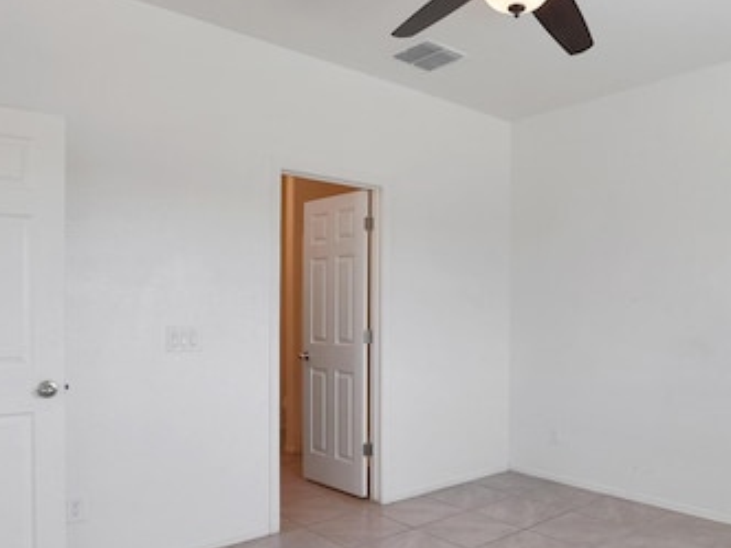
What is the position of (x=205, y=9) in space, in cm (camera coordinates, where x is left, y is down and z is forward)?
(75, -129, 344)

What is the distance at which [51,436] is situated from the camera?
2872mm

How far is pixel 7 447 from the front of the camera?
9.21 ft

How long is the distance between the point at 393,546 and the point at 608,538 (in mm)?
1206

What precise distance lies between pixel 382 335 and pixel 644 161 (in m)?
2.06

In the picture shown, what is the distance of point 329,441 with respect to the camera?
460cm

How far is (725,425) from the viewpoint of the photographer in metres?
3.50

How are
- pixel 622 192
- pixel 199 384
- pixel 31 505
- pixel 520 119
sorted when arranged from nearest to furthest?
pixel 31 505, pixel 199 384, pixel 622 192, pixel 520 119

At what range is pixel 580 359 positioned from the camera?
4.37 meters

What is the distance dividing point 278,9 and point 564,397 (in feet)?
10.1

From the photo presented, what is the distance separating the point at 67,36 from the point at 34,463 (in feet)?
6.16

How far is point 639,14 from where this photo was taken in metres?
3.11

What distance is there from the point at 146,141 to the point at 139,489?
1.70 meters

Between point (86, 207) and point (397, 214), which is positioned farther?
point (397, 214)

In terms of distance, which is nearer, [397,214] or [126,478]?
[126,478]

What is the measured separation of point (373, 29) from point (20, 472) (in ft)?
8.65

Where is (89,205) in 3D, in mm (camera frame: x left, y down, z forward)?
(1238, -300, 3241)

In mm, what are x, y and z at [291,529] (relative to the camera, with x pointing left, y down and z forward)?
(408, 1488, 3747)

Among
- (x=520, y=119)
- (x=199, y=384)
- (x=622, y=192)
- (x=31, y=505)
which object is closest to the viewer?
(x=31, y=505)

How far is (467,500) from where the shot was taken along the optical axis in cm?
413

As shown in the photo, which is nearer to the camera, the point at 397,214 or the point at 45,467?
the point at 45,467

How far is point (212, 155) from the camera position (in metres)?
3.59

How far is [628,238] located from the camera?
13.5 ft
